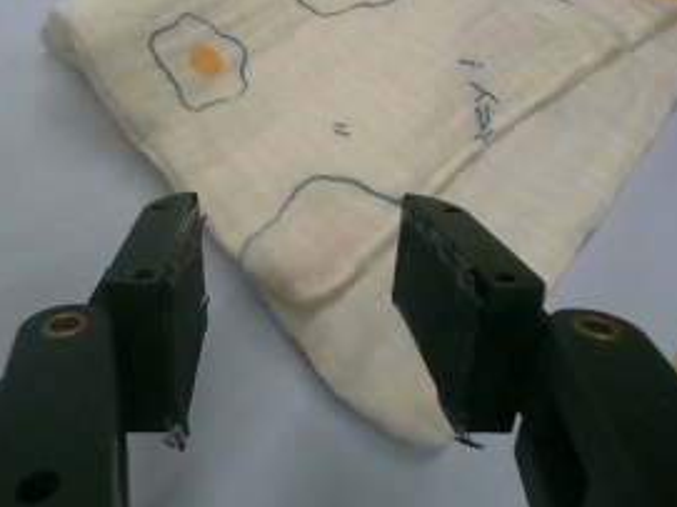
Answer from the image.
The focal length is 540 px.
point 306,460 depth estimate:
12cm.
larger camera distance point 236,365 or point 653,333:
Point 653,333.
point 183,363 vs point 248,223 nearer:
Point 183,363.
